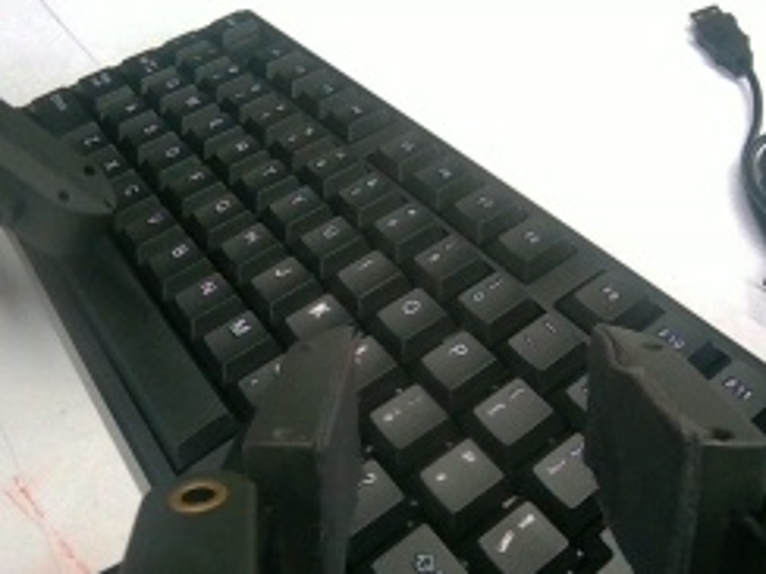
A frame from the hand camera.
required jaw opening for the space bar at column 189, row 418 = 0.6 inches
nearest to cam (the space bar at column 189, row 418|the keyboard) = the space bar
